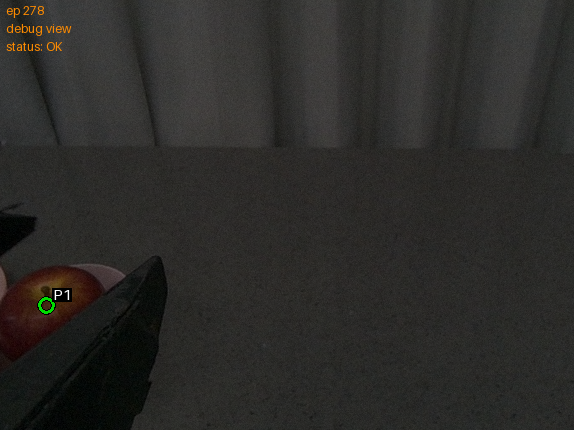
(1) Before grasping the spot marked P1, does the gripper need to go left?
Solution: Yes.
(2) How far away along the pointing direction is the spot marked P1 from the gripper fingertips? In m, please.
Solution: About 0.184 meters.
